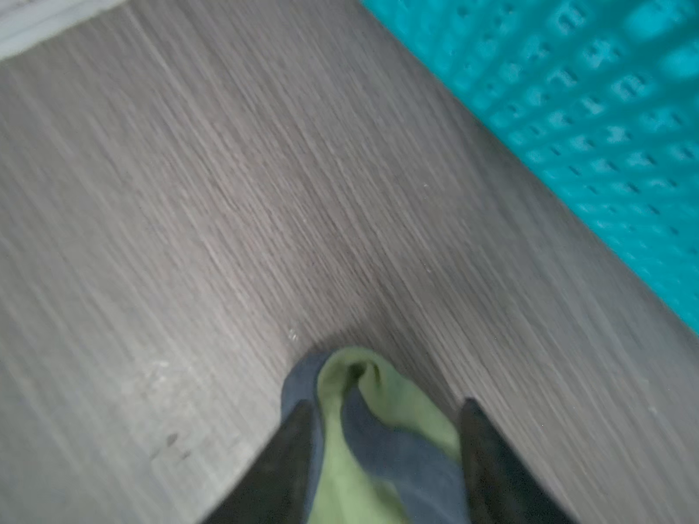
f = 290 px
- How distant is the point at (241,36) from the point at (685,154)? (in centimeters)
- approx. 15.9 centimeters
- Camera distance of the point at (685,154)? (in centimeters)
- approx. 6.4 centimeters
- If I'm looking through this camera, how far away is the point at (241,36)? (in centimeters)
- approx. 12.9 centimeters
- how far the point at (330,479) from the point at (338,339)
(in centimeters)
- approx. 4.8 centimeters
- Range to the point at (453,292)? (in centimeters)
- approx. 13.3 centimeters
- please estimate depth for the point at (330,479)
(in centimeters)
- approx. 11.3 centimeters
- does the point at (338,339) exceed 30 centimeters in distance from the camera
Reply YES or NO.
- NO
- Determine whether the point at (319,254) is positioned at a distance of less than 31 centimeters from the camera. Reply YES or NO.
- YES
